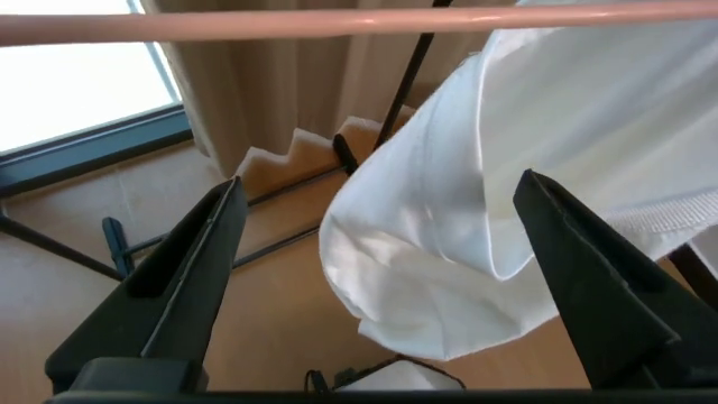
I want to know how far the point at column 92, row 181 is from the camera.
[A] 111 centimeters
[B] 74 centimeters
A

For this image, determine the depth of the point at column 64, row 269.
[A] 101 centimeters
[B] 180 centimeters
A

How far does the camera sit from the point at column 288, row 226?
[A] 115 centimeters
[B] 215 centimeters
A

